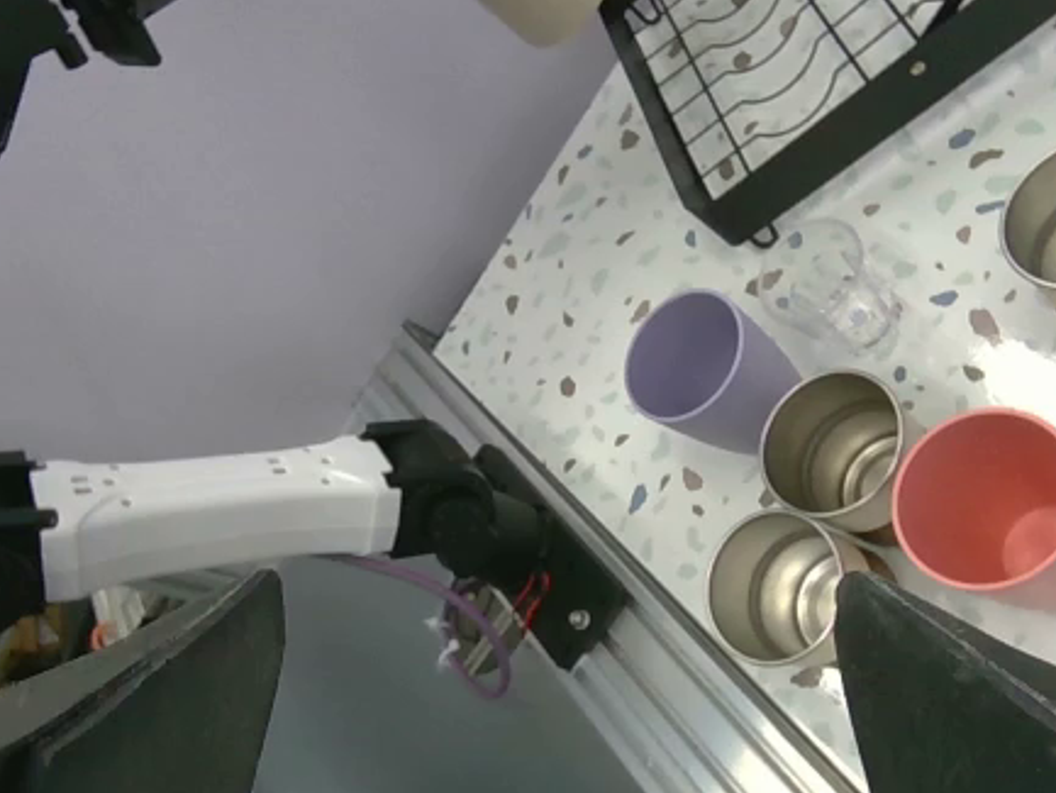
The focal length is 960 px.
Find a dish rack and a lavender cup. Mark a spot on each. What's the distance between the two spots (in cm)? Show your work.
Dish rack: at (786, 18), depth ≈ 67.4 cm
Lavender cup: at (684, 376), depth ≈ 56.5 cm
Difference in the image plane ≈ 27.9 cm
Depth difference = 67.4 - 56.5 = 10.9 cm
Total distance = sqrt(difference in the image plane^2 + depth difference^2) = sqrt(27.9^2 + 10.9^2) = 30.0 cm
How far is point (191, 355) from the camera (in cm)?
80.3
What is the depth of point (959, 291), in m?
0.54
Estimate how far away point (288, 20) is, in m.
0.70
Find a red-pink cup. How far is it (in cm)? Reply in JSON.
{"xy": [998, 506], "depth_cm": 44.5}
